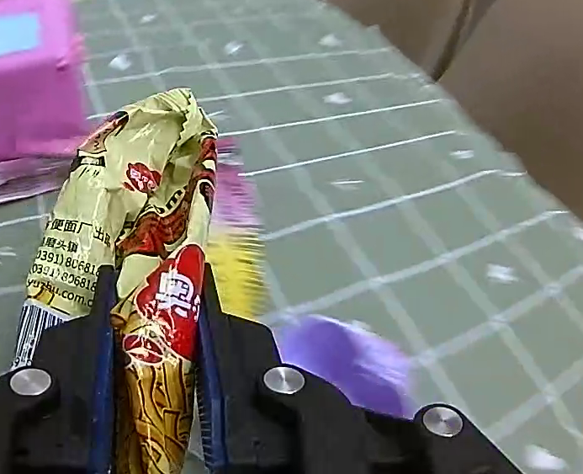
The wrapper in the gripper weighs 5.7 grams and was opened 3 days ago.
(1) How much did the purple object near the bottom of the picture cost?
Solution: Can't tell from the photo
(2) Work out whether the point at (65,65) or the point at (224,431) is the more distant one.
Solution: the point at (65,65)
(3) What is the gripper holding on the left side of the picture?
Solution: A crumpled food wrapper
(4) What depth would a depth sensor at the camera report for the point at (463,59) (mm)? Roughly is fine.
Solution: ~776mm
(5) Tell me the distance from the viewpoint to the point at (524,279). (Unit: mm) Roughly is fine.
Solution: ~276mm
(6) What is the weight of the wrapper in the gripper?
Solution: 5.7 grams
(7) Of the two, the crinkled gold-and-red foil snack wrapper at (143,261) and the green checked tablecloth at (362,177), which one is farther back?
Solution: the green checked tablecloth
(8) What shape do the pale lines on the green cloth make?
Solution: They form a grid of squares or rectangles.
